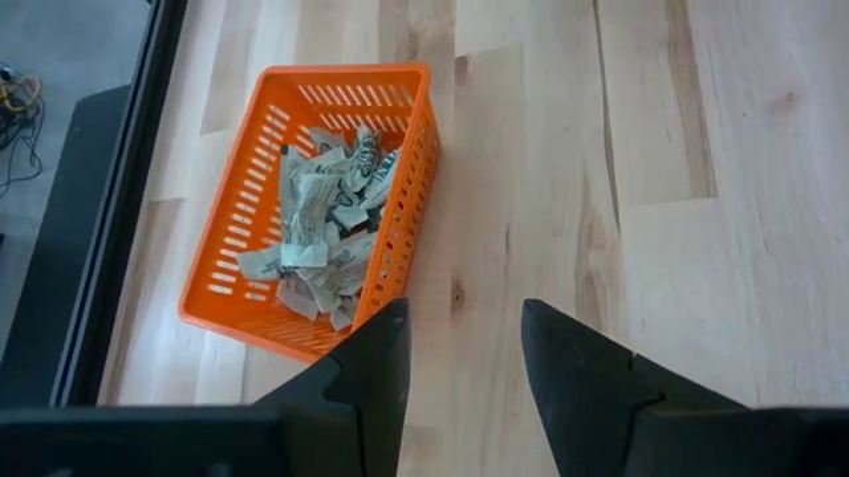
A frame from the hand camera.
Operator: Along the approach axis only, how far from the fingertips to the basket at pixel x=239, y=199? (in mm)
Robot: Moving straight along its axis, the tool tip reaches the level of the basket at pixel x=239, y=199 after 144 millimeters.
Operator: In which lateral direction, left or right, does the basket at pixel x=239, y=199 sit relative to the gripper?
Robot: The lateral correction needed for the basket at pixel x=239, y=199 is to the left.
